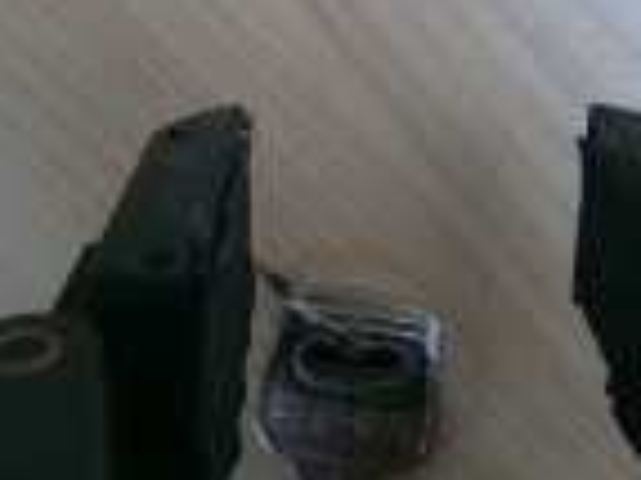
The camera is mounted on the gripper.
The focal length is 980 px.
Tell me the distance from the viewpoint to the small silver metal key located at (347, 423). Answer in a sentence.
It's 14 centimeters away.
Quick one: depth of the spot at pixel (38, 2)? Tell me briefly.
Maybe 14 centimeters.
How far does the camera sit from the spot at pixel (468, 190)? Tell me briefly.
Looks like 14 centimeters.
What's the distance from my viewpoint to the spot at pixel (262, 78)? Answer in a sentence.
I'd estimate 14 centimeters.
